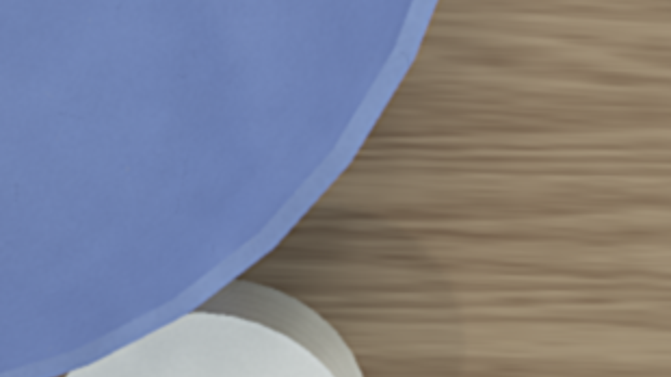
distance from camera to the spot at pixel (x=3, y=11):
20.1 cm
proximity winner the spot at pixel (x=306, y=313) vs the spot at pixel (x=100, y=330):
The spot at pixel (x=100, y=330)
distance from camera to the spot at pixel (x=310, y=369):
20.2 cm
dist the spot at pixel (x=436, y=154) to the spot at pixel (x=150, y=365):
7.2 cm
depth diff the spot at pixel (x=436, y=154) - the spot at pixel (x=156, y=274):
4.6 cm
3D dist the spot at pixel (x=100, y=330) to the spot at pixel (x=3, y=11):
7.8 cm
the spot at pixel (x=150, y=365) distance from lens:
20.4 cm
the spot at pixel (x=156, y=274)–the spot at pixel (x=310, y=369) distance:
5.2 cm
